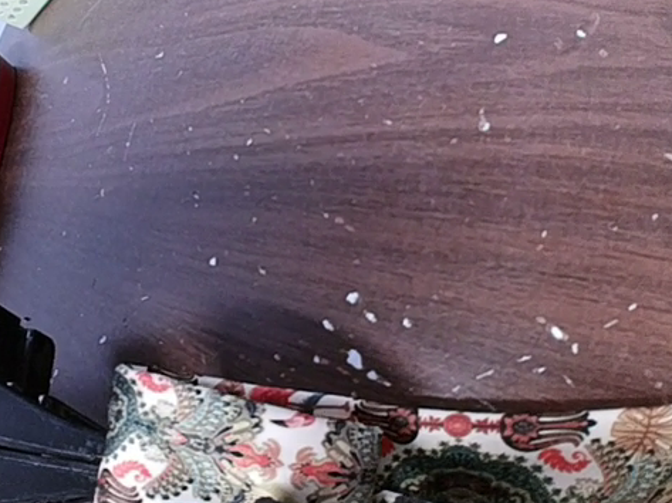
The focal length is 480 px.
Question: Which is farther out, the surface at x=431, y=47 or the surface at x=624, y=124?
Answer: The surface at x=431, y=47

Question: What's the range from the camera to the surface at x=299, y=468? Report lengths in inches.
Answer: Approximately 3.5 inches

Question: What distance separates the surface at x=321, y=489 from the camera? Report lengths in inches.
Answer: Approximately 3.5 inches

Question: Seen from the camera, which is farther off, the surface at x=158, y=95 or the surface at x=239, y=225?
Answer: The surface at x=158, y=95

Question: Guess how far the surface at x=506, y=218 is from the lens. Report lengths in inches.
Answer: Approximately 4.1 inches

